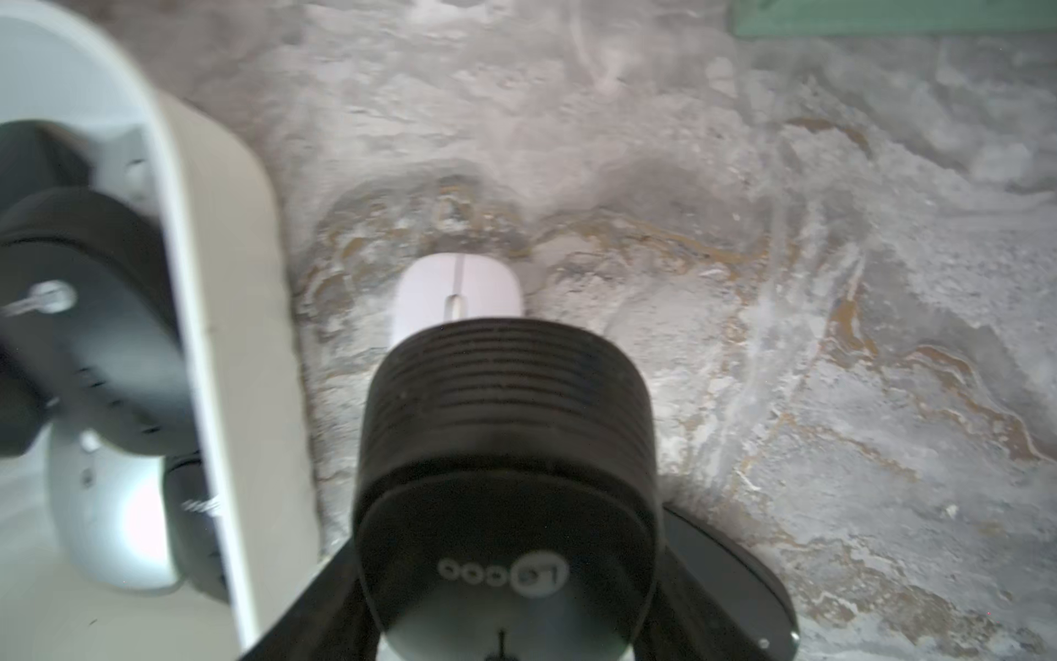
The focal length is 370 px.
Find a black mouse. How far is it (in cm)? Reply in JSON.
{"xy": [185, 489], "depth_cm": 16.3}
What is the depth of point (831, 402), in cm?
17.8
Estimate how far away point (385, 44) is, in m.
0.160
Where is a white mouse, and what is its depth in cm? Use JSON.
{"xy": [453, 285], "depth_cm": 15.5}
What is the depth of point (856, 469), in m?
0.182
